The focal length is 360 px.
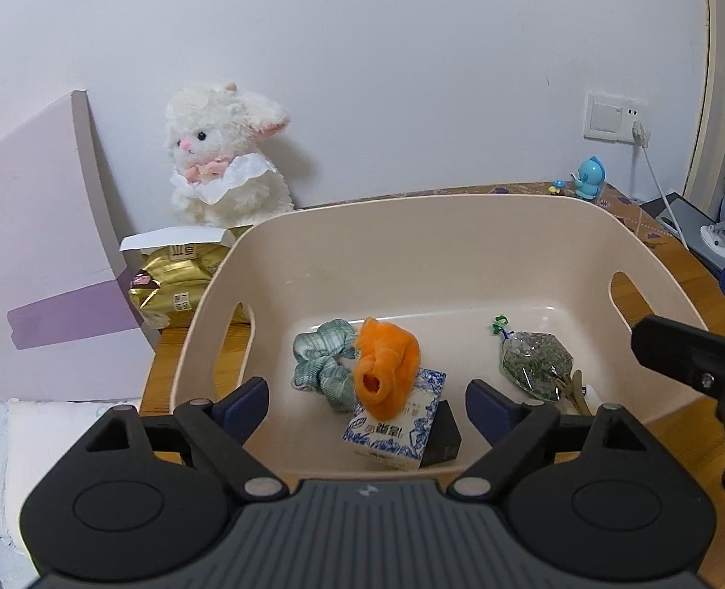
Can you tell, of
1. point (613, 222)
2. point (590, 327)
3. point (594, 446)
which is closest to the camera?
point (594, 446)

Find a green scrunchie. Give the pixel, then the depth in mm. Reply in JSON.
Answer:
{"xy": [320, 364], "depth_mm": 272}

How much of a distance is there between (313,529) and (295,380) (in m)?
0.235

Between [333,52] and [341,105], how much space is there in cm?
7.9

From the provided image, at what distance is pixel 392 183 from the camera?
1.761ft

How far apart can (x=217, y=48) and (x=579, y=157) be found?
0.615 m

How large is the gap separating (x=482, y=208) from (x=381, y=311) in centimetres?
13.2

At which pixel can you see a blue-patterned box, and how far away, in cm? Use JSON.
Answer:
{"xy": [396, 428], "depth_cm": 18.9}

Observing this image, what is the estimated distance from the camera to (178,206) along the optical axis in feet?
1.244

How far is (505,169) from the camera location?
21.10 inches

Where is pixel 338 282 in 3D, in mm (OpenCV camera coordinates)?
(-21, -10, 311)

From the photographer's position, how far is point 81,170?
1.194 ft

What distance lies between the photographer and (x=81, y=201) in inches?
15.09

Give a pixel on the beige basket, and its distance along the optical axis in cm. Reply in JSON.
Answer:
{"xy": [416, 253], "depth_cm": 29.6}

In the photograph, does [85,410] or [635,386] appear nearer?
[635,386]

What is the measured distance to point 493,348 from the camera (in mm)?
294

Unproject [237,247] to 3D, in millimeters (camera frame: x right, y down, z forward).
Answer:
(-90, -34, 245)

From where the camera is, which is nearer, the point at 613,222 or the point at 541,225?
the point at 613,222

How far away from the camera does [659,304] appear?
0.182 m

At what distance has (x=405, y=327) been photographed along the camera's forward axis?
1.061 ft
